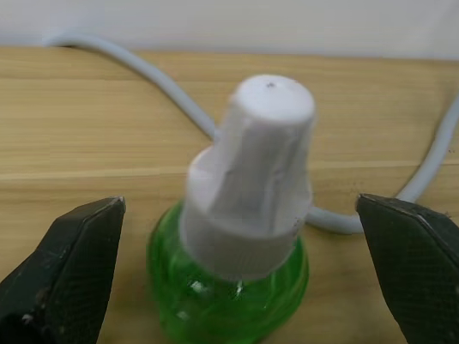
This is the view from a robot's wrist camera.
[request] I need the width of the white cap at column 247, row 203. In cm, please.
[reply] 2.5 cm
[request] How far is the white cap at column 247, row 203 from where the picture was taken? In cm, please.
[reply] 6.1 cm
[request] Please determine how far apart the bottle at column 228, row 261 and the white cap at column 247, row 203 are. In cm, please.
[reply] 1.7 cm
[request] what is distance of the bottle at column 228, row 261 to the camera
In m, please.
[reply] 0.071 m
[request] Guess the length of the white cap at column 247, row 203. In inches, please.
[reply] 1.7 in
